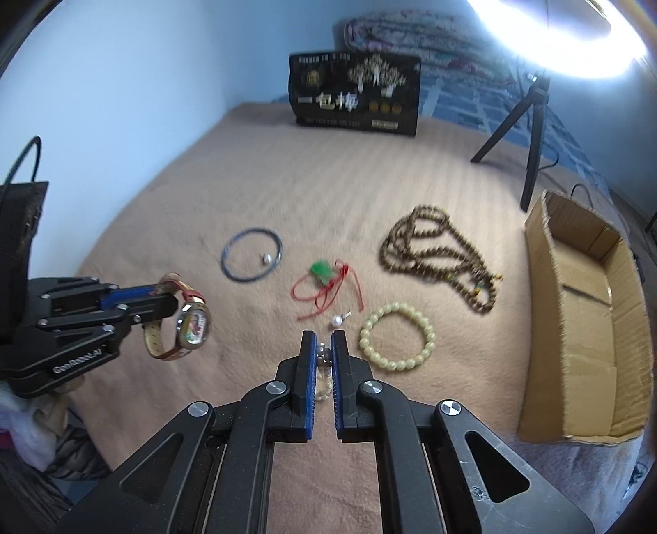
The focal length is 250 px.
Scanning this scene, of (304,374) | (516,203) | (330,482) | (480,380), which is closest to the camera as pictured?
(304,374)

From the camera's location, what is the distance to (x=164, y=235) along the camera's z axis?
12.26 inches

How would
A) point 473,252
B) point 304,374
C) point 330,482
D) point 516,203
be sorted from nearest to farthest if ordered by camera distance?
point 304,374 → point 330,482 → point 473,252 → point 516,203

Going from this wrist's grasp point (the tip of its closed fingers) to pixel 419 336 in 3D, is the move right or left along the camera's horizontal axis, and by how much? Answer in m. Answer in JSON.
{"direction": "right", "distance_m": 0.080}

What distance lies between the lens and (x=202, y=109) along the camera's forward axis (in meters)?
0.46

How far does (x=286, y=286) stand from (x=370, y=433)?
0.18 m

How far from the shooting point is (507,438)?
0.13 metres

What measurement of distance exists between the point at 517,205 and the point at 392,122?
247mm

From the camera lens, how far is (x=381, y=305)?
0.22 meters

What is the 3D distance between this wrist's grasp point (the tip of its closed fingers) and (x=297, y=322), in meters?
0.09

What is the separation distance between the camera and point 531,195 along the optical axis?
0.26m

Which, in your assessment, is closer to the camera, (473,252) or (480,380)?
(480,380)

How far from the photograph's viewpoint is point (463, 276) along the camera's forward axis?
0.727 ft

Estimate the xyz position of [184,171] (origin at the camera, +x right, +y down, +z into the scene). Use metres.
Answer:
(-0.265, -0.194, 0.405)

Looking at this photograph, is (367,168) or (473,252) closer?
(473,252)

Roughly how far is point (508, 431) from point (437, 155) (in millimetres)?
380

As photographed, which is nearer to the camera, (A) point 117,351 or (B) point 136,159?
(A) point 117,351

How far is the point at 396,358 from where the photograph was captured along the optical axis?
19.0 cm

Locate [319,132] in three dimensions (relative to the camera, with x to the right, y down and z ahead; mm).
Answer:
(-7, -259, 416)

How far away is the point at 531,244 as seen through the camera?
21.0 cm

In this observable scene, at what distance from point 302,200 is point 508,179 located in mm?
326

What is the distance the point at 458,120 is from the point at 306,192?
1.463ft

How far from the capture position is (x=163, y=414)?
0.18m

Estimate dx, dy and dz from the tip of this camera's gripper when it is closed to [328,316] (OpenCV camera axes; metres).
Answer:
(0.004, 0.001, 0.088)

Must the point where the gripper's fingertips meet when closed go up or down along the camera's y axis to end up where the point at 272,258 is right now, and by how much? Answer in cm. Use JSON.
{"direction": "up", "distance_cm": 5.2}

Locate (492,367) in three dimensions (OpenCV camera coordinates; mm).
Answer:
(143, 80, 169)

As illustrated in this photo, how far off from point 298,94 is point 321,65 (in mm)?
72
